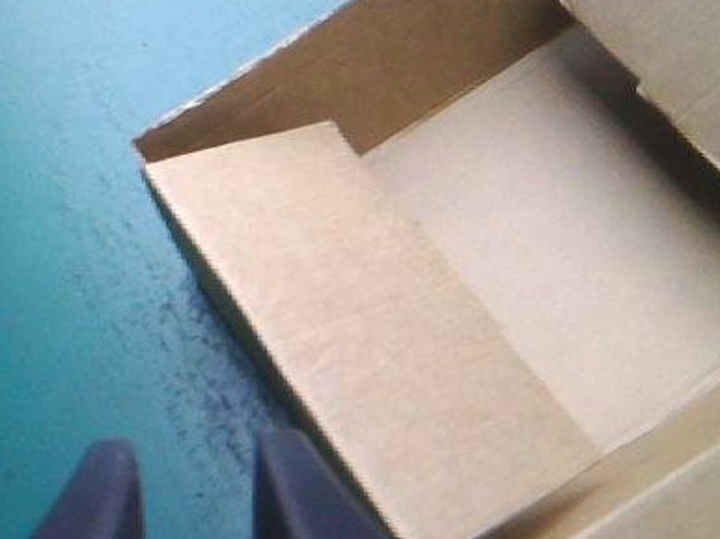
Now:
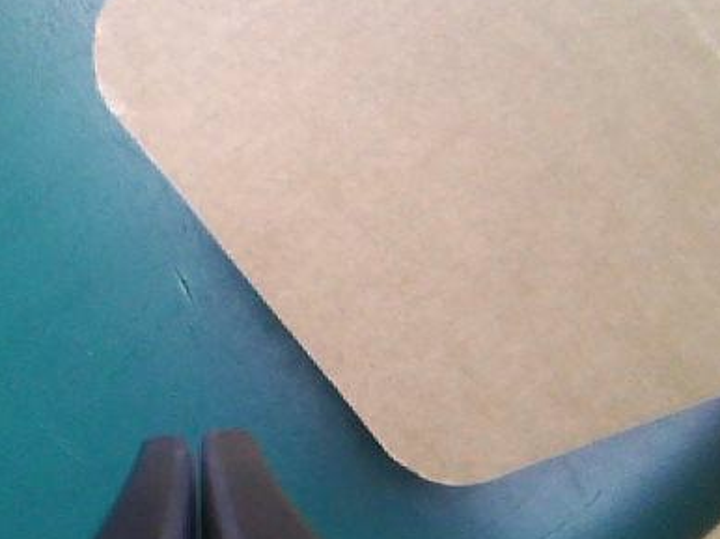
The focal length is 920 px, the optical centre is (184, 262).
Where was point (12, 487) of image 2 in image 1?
out of view
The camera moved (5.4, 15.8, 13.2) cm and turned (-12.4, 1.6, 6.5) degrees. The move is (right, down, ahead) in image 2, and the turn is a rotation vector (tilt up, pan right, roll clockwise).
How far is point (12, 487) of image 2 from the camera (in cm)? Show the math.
In image 1: out of view, so can't triangulate
Depth: about 25.1 cm
